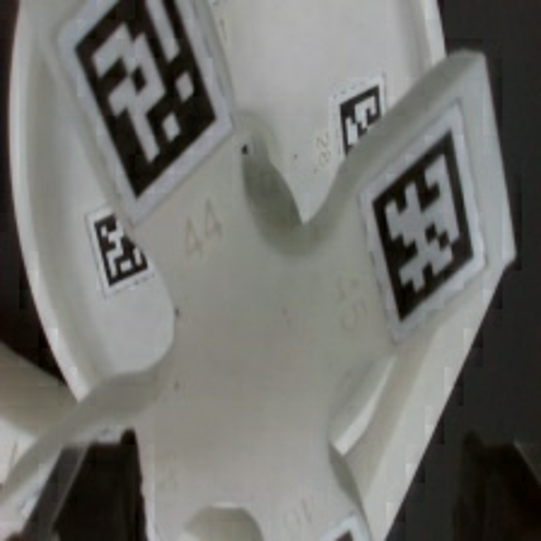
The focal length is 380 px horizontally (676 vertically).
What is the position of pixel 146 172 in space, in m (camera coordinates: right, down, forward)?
(-0.026, -0.011, 0.079)

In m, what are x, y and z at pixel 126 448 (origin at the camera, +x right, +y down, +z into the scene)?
(-0.028, 0.020, 0.073)

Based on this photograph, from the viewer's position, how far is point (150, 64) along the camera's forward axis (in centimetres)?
7.5

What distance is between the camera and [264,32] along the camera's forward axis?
179 millimetres

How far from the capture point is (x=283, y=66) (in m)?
0.183

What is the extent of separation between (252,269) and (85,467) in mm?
39

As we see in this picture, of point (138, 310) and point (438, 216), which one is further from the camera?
point (138, 310)

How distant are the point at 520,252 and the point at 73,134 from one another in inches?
9.49

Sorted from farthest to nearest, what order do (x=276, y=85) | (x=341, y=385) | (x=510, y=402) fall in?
(x=510, y=402)
(x=276, y=85)
(x=341, y=385)

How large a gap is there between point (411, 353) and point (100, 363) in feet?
0.535

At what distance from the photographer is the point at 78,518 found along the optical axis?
0.064 m

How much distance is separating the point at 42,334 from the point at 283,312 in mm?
165

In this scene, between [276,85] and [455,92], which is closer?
[455,92]

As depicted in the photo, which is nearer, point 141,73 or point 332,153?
point 141,73

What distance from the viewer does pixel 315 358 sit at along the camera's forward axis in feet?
0.305

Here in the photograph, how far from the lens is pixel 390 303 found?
0.093 meters

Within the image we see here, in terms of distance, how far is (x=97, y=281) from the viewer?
193 millimetres

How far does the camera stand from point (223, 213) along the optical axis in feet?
0.271

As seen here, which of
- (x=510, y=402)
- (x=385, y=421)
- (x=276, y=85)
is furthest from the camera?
(x=510, y=402)

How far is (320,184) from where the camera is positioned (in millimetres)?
196

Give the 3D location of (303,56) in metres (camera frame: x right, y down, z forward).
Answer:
(0.014, -0.056, 0.183)

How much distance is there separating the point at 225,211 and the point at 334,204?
0.084ft

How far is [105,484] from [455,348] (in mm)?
176
